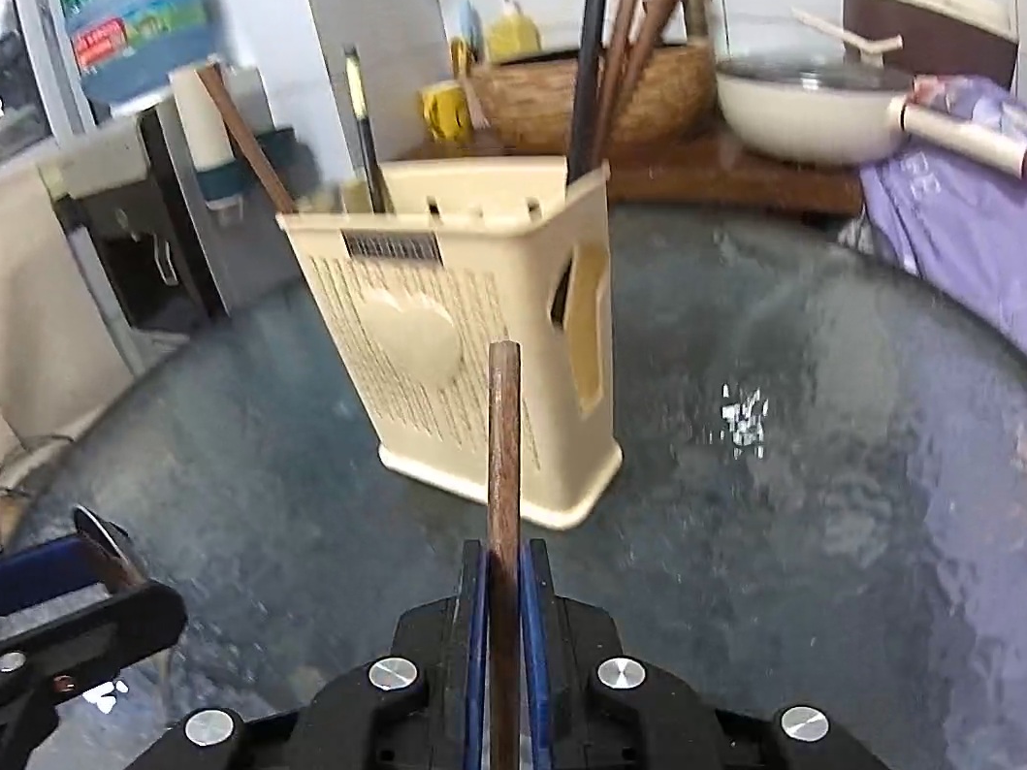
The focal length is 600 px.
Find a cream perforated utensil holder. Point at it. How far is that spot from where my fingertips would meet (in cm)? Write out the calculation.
Where the fingertips would meet: at (504, 566), depth ≈ 12.9 cm
Cream perforated utensil holder: at (481, 251), depth ≈ 20.4 cm
Ahead = object depth - fingertip depth = 20.4 - 12.9 = 7.5 cm
Right of the fingertips ≈ -0.7 cm
Down from the fingertips ≈ -8.9 cm
Total distance = sqrt(ahead^2 + right^2 + down^2) = sqrt(7.5^2 + (-0.7)^2 + (-8.9)^2) = 11.7 cm
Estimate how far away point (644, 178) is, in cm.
71.1
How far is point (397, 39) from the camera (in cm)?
99.6
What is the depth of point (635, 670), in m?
0.08
